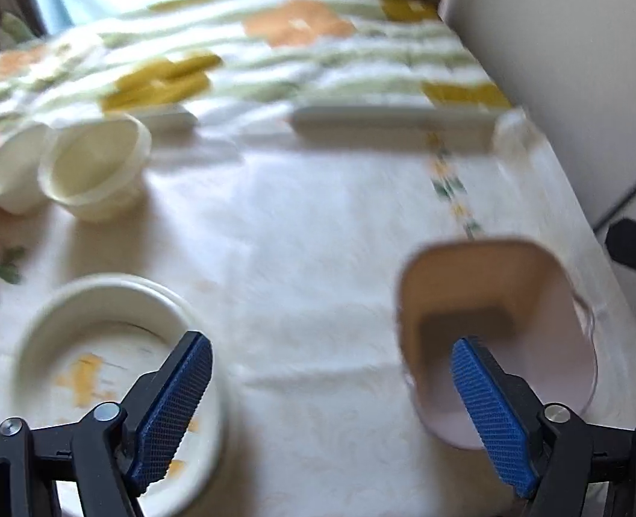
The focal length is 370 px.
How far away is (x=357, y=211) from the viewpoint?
12.86 inches

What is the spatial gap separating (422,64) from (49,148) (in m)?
0.806

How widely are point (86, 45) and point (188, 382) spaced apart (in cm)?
109.2

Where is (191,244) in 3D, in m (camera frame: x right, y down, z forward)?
(-0.107, -0.011, 0.301)

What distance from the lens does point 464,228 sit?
0.321 m

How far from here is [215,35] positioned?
0.804 m

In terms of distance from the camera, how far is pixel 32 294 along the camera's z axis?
0.265 meters

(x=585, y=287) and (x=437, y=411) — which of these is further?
(x=585, y=287)

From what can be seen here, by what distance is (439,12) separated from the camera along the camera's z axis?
1122 millimetres

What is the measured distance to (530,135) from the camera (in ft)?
1.063

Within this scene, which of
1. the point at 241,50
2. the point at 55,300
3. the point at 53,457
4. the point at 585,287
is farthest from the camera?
the point at 241,50

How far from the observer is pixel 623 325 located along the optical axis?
0.753 feet

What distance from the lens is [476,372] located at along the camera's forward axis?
0.313 ft

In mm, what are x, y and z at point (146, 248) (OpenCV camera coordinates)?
(-148, -7, 297)

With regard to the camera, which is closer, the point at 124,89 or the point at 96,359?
the point at 96,359

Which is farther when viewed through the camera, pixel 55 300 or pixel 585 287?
pixel 585 287

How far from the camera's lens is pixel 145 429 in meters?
0.072

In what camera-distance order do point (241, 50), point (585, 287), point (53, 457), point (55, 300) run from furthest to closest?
point (241, 50) > point (585, 287) > point (55, 300) > point (53, 457)

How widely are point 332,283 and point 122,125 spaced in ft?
0.808

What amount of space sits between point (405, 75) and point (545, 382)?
0.726m

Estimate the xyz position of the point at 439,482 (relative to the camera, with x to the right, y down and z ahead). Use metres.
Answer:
(0.080, 0.154, 0.210)

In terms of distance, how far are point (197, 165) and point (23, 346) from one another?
0.233m

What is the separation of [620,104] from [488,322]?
629 millimetres
